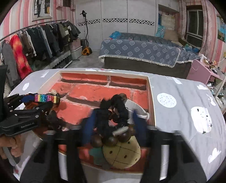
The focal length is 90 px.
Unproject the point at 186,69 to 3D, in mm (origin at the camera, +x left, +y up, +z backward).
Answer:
(-1391, 375, -1176)

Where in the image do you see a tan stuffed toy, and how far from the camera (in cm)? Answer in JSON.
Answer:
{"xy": [121, 153], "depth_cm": 9.1}

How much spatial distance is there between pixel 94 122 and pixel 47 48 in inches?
69.77

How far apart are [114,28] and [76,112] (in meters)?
3.263

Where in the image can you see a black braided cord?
(117, 107)

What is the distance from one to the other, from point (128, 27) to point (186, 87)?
3.129 meters

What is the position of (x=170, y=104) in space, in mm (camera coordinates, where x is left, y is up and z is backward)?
(-153, -41, -193)

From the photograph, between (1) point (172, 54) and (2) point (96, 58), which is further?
(2) point (96, 58)

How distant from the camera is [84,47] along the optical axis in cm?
275.4

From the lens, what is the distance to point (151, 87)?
252mm

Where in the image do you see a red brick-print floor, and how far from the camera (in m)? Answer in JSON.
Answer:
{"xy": [99, 90], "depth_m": 0.249}

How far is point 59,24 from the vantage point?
1283mm

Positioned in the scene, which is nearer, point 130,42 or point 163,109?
point 163,109

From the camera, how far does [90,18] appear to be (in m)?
2.339

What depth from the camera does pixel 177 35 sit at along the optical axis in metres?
2.083

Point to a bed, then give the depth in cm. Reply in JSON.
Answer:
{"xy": [141, 52], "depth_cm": 116.2}

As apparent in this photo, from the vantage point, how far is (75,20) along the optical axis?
236.6 centimetres

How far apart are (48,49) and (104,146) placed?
5.951 ft

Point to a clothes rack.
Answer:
(35,41)

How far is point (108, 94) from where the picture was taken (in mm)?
235

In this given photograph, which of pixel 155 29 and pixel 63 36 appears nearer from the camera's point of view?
pixel 63 36

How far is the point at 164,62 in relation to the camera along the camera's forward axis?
118.6cm
